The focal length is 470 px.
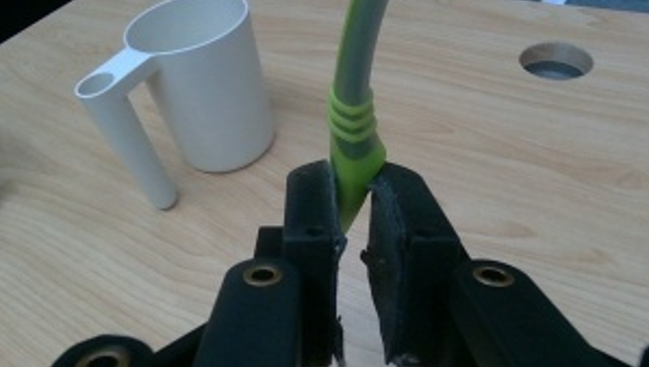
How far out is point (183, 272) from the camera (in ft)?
0.878

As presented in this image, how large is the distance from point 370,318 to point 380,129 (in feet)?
0.469

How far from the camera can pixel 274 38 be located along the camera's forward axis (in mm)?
439

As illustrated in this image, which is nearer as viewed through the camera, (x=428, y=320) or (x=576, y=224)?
(x=428, y=320)

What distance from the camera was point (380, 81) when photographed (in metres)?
0.369

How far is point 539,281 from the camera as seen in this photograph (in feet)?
0.779

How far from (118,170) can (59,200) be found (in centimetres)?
4.5

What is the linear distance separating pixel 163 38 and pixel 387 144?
6.43 inches

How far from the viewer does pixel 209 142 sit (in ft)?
0.974

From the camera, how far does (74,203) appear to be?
32.1 centimetres

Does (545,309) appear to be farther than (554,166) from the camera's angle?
No

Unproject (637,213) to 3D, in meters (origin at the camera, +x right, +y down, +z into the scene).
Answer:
(0.166, 0.016, 0.258)

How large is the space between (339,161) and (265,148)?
227mm

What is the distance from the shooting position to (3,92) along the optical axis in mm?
443

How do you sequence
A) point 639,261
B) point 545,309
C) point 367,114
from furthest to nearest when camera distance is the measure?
point 639,261, point 367,114, point 545,309

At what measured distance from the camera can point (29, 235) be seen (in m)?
0.305

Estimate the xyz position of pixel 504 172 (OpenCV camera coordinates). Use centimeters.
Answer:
(10.8, -0.7, 28.9)

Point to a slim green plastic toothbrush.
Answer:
[361, 53]
